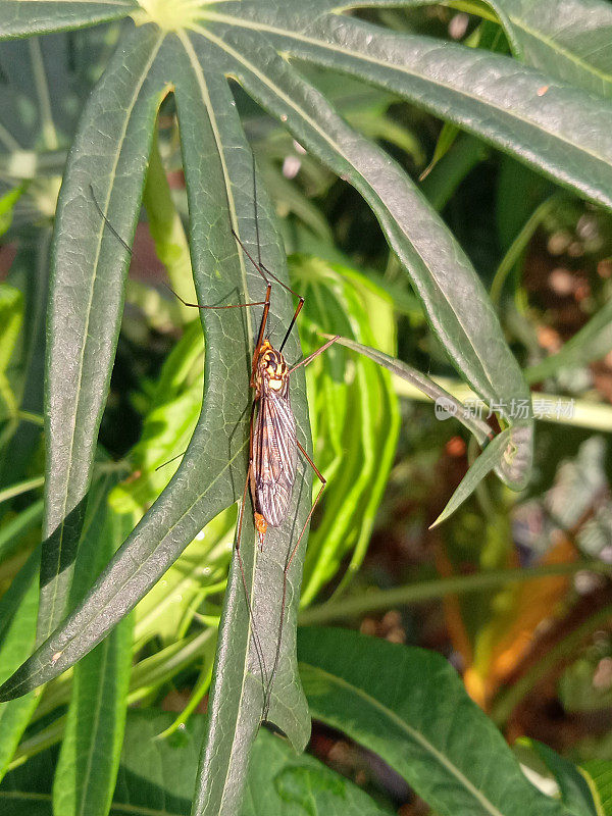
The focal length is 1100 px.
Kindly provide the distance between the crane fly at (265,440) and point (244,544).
Somewhere around 1.4 centimetres.
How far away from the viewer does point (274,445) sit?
It's about 13.7 centimetres away.
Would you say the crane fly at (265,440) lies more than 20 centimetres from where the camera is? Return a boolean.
False
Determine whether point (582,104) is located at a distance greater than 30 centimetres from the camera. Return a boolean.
False
